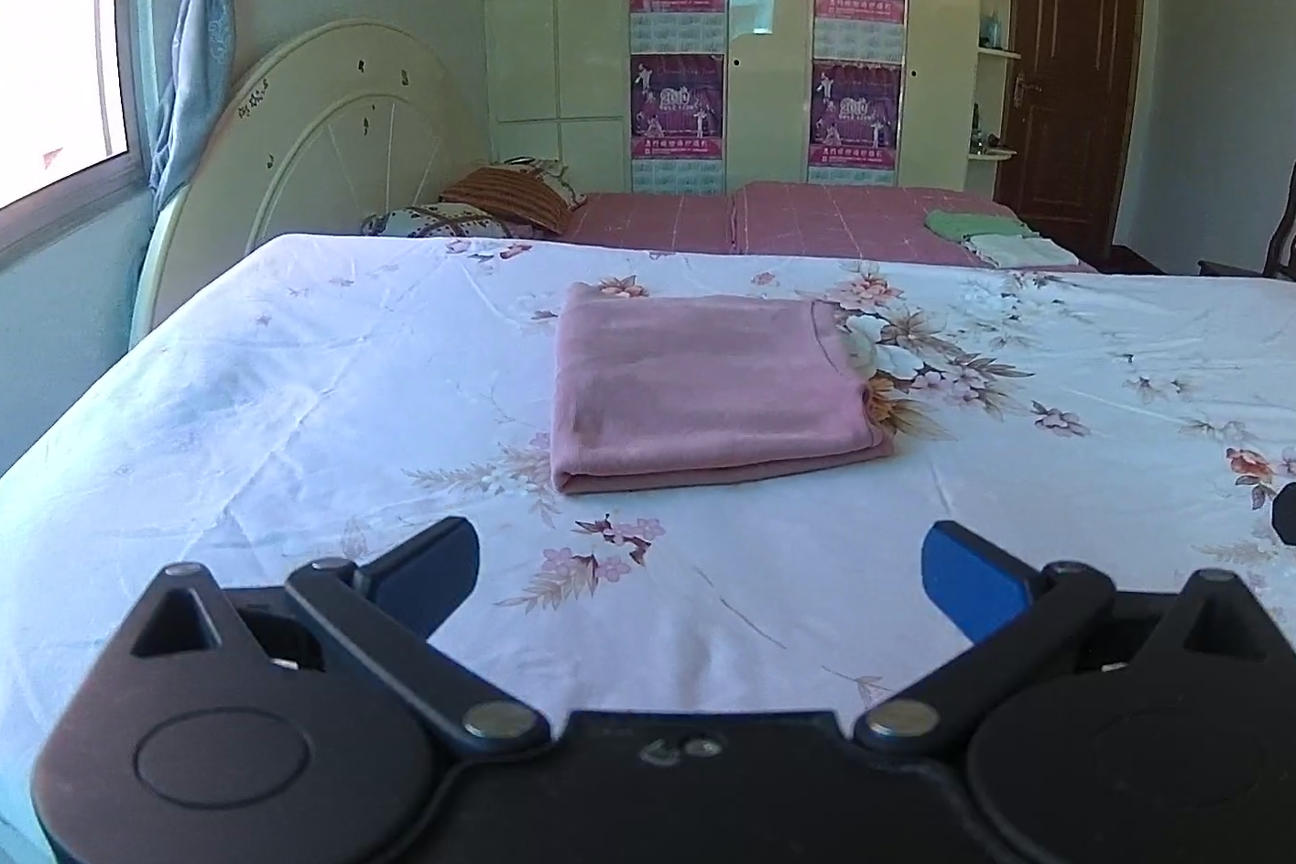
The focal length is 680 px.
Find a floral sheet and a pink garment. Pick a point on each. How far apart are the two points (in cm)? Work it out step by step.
Floral sheet: at (310, 384), depth: about 56.4 cm
Pink garment: at (713, 384), depth: about 54.5 cm
Offset across the image: about 37.6 cm
Depth offset = 56.4 - 54.5 = 1.9 cm
Straight-line distance = sqrt(offset across the image^2 + depth offset^2) = sqrt(37.6^2 + 1.9^2) = 37.6 cm
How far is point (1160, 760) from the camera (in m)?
0.047
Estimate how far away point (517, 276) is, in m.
0.795
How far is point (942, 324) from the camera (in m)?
0.709
